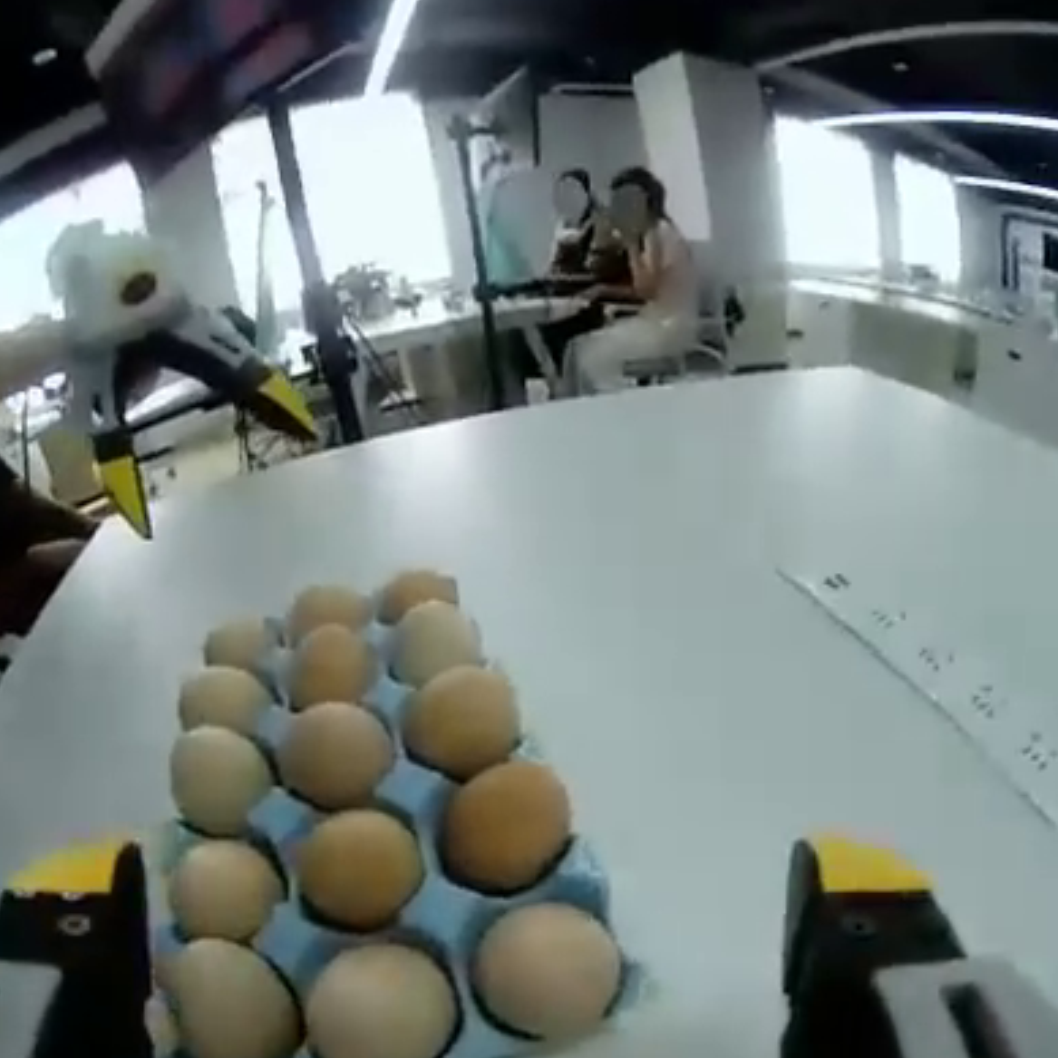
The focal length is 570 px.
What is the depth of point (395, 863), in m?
0.147
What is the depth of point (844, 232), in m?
3.177
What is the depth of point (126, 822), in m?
0.213
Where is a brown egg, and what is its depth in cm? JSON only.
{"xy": [463, 716], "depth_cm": 18.9}
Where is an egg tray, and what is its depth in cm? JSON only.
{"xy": [444, 920], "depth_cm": 14.1}
